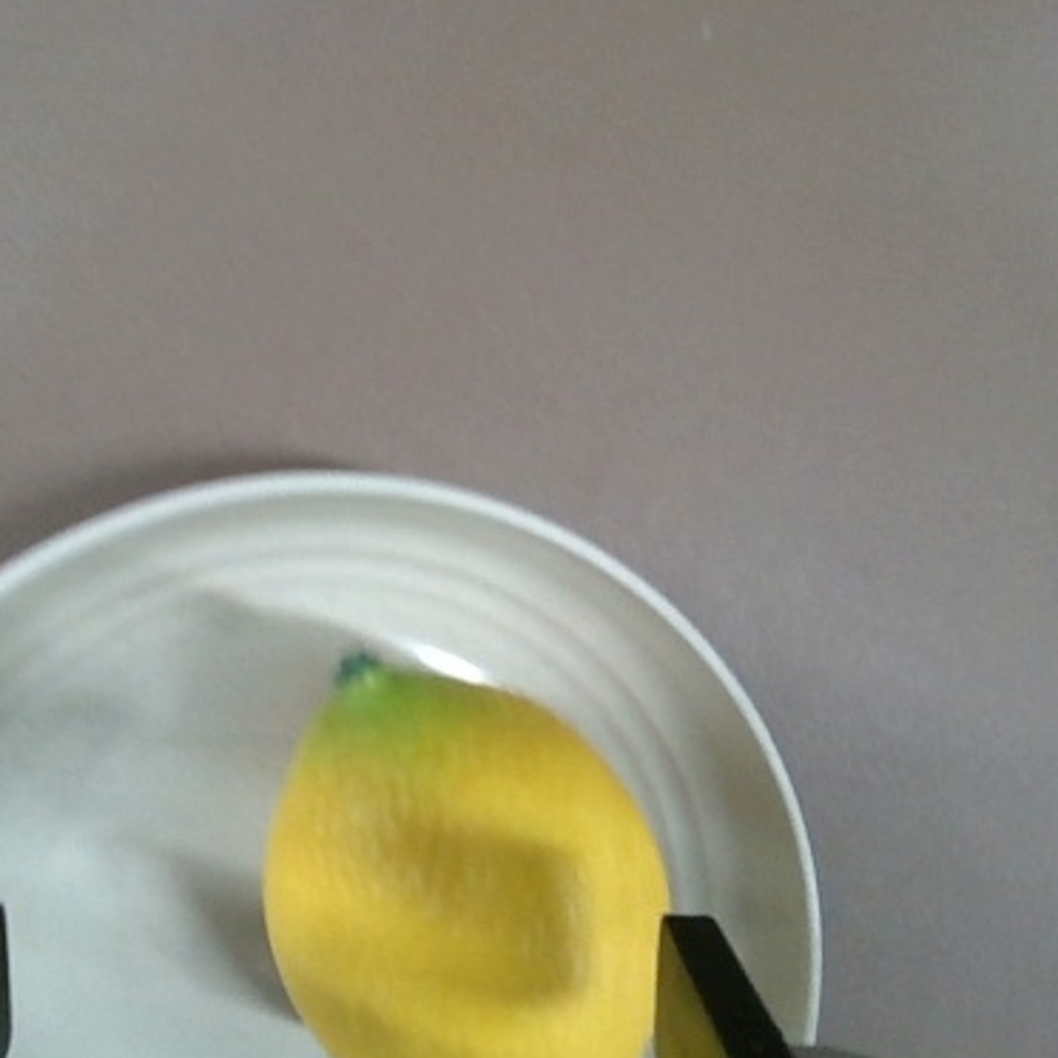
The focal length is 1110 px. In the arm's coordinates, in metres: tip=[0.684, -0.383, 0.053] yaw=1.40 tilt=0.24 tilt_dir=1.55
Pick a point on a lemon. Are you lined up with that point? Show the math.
Lemon: at (465, 908)
Where the gripper would land: (327, 948)
Error right in the image ≈ 0.020 m
Error up in the image ≈ 0.007 m
Image right, in the arm's axes = (cos(yaw), sin(yaw)) = (cos(1.40), sin(1.40)) = (0.170, 0.985)
Image up, in the arm's axes = (-sin(yaw), cos(yaw)) = (-0.985, 0.170)
Move = error right * image right + error up * image up = 0.020 * (0.170, 0.985) + 0.007 * (-0.985, 0.170) = (-0.003, 0.021) m
Goal = tip + move = (0.684, -0.383) + (-0.003, 0.021) = (0.681, -0.362) m
Length of the move = sqrt((-0.003)^2 + 0.021^2) = 0.021 m
Lined up (within 0.02 m)? 0.021 >= 0.02, so no
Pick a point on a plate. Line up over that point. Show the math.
Plate: at (1, 766)
Where the gripper would land: (327, 948)
Error right in the image ≈ -0.052 m
Error up in the image ≈ 0.023 m
Image right, in the arm's axes = (cos(yaw), sin(yaw)) = (cos(1.40), sin(1.40)) = (0.170, 0.985)
Image up, in the arm's axes = (-sin(yaw), cos(yaw)) = (-0.985, 0.170)
Move = error right * image right + error up * image up = -0.052 * (0.170, 0.985) + 0.023 * (-0.985, 0.170) = (-0.031, -0.047) m
Goal = tip + move = (0.684, -0.383) + (-0.031, -0.047) = (0.653, -0.430) m
Length of the move = sqrt((-0.031)^2 + (-0.047)^2) = 0.056 m
Lined up to begin with (within 0.02 m)? 0.056 >= 0.02, so no
